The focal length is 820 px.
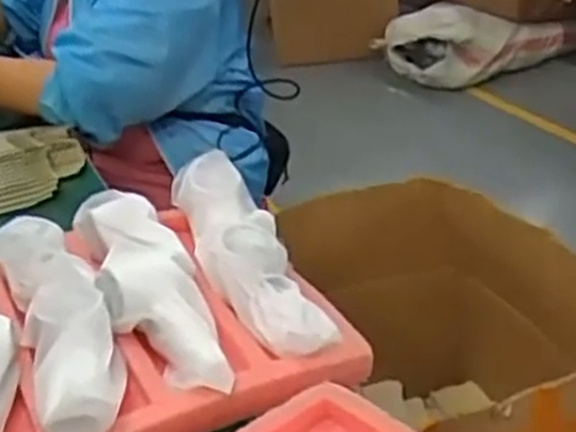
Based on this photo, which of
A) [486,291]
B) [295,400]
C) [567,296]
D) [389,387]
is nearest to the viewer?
[295,400]

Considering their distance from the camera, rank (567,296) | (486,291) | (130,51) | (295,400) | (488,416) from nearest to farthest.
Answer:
(295,400) → (488,416) → (130,51) → (567,296) → (486,291)

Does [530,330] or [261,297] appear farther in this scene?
[530,330]

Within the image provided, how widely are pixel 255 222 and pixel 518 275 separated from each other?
71.9 centimetres

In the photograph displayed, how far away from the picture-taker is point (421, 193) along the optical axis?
1.321 meters

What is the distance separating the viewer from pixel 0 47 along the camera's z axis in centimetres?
143.2

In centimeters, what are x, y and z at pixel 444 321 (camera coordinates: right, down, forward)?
(28.4, 19.2, 147.2)

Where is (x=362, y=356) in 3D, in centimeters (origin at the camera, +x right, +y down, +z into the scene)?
(6.1, 11.5, 66.5)

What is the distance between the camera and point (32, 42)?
144.7 centimetres

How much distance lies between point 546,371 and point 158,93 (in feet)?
2.595

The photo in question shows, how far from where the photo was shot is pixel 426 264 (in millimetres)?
1410

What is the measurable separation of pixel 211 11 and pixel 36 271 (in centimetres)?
62.4

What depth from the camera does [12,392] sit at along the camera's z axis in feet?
2.042

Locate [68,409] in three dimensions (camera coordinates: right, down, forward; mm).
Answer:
(-147, 131, 567)

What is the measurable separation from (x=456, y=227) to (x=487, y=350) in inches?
10.34

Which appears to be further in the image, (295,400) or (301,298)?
(301,298)

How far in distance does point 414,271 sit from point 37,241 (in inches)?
31.77

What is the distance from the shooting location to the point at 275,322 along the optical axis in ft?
2.209

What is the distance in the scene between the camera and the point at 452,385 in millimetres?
1508

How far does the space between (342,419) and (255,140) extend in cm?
84.7

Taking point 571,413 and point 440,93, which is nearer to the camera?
point 571,413

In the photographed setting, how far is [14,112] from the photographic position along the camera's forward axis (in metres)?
1.193

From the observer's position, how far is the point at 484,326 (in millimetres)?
1436
